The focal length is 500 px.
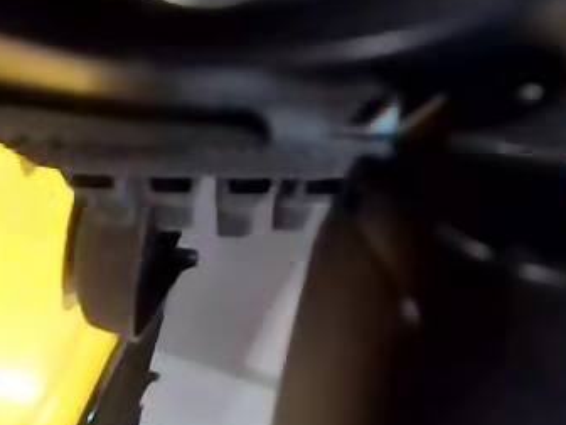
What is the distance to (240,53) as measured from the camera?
0.051m

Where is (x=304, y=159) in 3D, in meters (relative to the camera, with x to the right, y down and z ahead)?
(0.003, -0.007, 0.070)

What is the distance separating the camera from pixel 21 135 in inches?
2.44

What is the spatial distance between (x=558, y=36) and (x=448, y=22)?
0.010 m

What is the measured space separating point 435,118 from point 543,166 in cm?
1.2

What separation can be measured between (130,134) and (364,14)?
3.0cm

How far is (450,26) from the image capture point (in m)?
0.050

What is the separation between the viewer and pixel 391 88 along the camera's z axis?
2.17 inches

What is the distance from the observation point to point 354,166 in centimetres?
5.9

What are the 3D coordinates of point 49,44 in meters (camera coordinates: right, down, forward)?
(-0.023, -0.016, 0.048)

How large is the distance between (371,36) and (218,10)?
0.048 feet

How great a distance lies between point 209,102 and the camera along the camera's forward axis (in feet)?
0.180

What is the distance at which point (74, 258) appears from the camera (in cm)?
24.5

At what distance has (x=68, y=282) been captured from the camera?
0.269 m

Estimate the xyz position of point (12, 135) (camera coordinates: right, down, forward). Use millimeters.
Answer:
(-34, -10, 62)

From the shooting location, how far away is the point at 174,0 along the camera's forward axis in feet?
0.159

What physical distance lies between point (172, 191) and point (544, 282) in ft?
0.237
